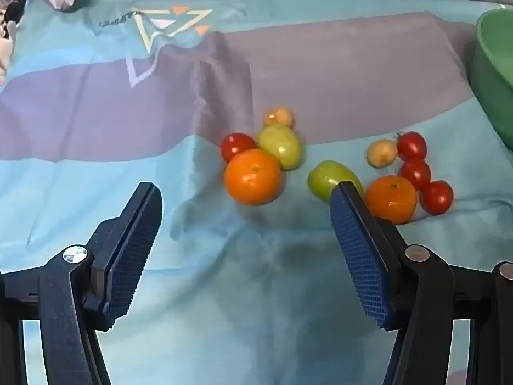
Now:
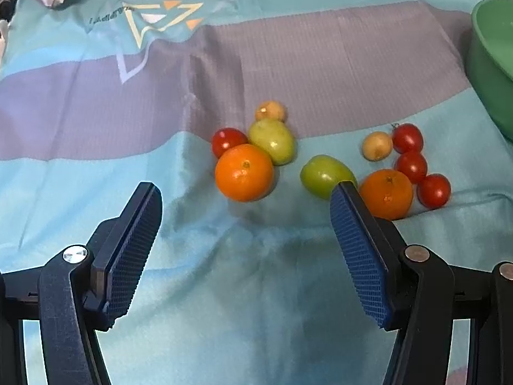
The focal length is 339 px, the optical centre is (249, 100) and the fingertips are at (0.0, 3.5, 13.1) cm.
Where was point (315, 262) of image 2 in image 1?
[322, 263]
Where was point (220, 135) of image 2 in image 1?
[229, 140]
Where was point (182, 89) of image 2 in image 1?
[192, 94]
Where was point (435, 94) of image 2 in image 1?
[439, 103]
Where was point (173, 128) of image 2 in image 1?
[183, 132]
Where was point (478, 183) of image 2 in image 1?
[481, 190]
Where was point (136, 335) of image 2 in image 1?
[145, 333]
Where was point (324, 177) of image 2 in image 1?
[330, 182]
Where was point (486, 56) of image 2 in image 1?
[490, 67]
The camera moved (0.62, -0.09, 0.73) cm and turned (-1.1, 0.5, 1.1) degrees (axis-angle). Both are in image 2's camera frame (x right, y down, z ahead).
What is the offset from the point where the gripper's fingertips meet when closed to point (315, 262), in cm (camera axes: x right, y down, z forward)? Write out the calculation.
In image 1: (322, 263)
Lens distortion: too large to triangulate
Depth by eye ≈ 20.6 cm
Right of the camera ≈ 4.5 cm
Down from the camera ≈ 10.9 cm
From the fingertips = (right, down, depth) − fingertips = (4.5, 10.9, 20.6) − (0.0, 3.5, 13.1) = (4.5, 7.4, 7.5) cm
Between the fingers? no
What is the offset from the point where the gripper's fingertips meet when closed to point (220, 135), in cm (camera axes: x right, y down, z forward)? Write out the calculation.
In image 1: (229, 140)
Lens distortion: small
Corrected for the turn = (229, 140) rotated by (1.1, -0.5, -1.1) degrees = (227, 134)
Parallax in x = 227 − 220 = 7 px, too small to triangulate
Depth by eye ≈ 29.0 cm
Right of the camera = (x − centre x) × depth ÷ focal length = (220 − 249) × 29.0 ÷ 339 = -2.5 cm
Down from the camera = (y − centre y) × depth ÷ focal length = (135 − 100) × 29.0 ÷ 339 = 3.0 cm
From the fingertips = (right, down, depth) − fingertips = (-2.5, 3.0, 29.0) − (0.0, 3.5, 13.1) = (-2.5, -0.5, 15.9) cm
Between the fingers? no
